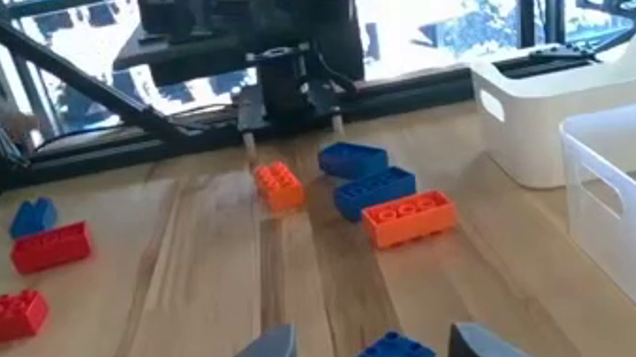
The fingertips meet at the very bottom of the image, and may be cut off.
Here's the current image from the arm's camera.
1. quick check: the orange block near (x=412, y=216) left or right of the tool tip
I'd say right.
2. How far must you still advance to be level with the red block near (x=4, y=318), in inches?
Approx. 11.3 in.
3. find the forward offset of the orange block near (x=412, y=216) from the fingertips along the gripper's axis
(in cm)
Around 34.3 cm to go.
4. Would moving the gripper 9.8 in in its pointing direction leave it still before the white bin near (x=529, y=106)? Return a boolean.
True
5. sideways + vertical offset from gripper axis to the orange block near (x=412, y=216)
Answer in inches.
Move the gripper 2.2 in right and 3.4 in down.
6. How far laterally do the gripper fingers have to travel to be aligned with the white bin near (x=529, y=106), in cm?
Around 14.9 cm right.
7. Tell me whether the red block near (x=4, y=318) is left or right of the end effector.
I'm going with left.
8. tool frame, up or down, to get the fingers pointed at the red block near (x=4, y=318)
For pointing at the red block near (x=4, y=318), the required vertical shift in the tool frame is down.
